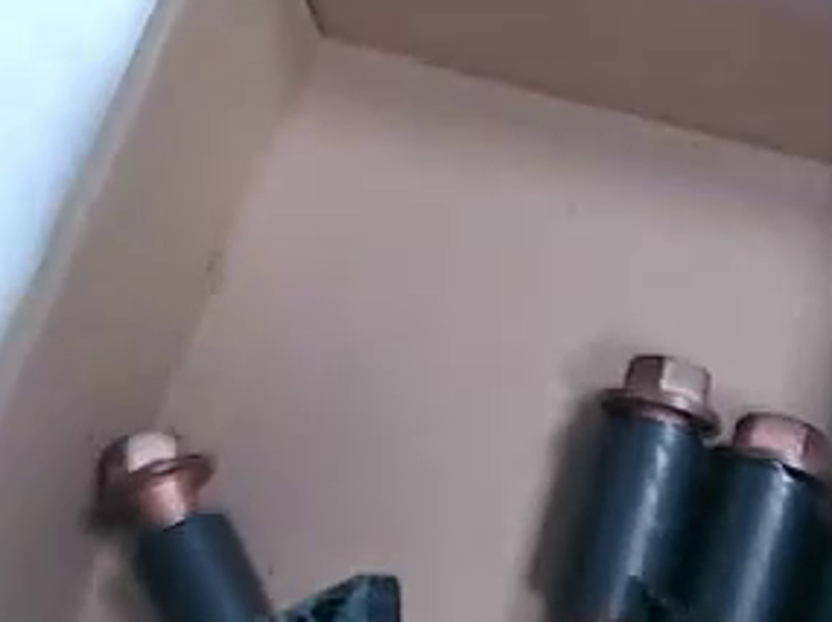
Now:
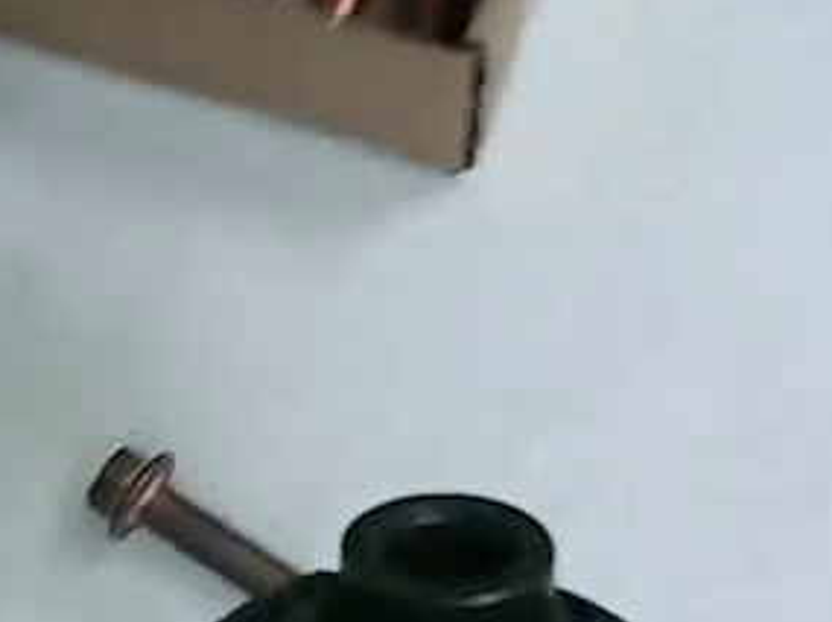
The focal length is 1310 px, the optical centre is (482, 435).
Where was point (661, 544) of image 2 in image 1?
out of view
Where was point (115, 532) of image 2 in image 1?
out of view
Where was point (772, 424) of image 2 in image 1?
out of view
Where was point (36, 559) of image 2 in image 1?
out of view
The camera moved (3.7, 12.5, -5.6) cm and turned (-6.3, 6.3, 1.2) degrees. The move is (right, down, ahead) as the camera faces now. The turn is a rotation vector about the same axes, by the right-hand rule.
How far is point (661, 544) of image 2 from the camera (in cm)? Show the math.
Match in image 1: out of view, so can't triangulate
Depth by eye: about 26.2 cm
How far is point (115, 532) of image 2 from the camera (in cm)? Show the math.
Match in image 1: out of view, so can't triangulate
Depth by eye: about 25.1 cm
